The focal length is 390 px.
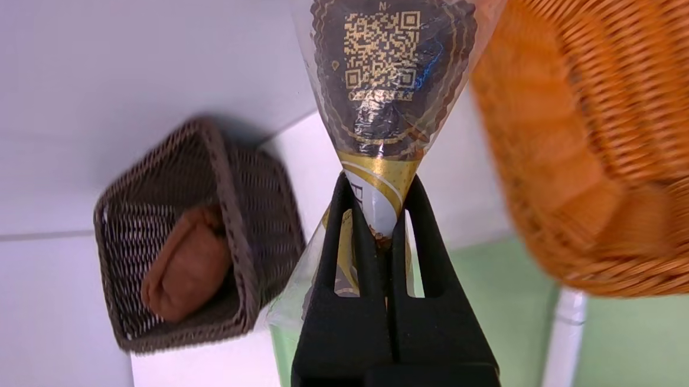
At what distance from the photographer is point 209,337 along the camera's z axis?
0.33 meters

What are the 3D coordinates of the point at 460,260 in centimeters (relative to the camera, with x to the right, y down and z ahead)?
(8.9, 5.2, 29.6)

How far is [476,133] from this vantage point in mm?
291

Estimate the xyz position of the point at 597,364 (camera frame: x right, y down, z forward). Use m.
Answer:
(0.158, 0.107, 0.240)

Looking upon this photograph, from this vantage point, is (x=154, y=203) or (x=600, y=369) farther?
(x=154, y=203)

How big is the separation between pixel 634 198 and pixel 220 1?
256 mm

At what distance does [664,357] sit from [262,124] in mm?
362

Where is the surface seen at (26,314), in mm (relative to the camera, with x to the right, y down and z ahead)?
(-493, 187, 582)

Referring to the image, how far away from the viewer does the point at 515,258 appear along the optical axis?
0.27m

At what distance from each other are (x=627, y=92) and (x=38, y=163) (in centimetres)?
48.8

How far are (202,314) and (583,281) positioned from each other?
13.56 inches

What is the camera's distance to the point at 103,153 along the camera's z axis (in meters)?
0.38

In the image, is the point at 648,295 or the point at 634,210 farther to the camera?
the point at 634,210

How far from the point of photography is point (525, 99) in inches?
8.44

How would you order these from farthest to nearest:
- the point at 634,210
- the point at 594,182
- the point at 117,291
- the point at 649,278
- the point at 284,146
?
1. the point at 117,291
2. the point at 284,146
3. the point at 594,182
4. the point at 634,210
5. the point at 649,278

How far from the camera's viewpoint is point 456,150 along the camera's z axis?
0.30 metres

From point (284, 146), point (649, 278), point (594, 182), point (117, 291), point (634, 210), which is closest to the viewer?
point (649, 278)

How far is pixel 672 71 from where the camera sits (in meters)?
0.21

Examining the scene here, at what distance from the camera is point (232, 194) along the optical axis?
0.31 m

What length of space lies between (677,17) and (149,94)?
1.131ft

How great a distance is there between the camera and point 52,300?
0.61 m

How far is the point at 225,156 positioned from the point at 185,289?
0.557ft
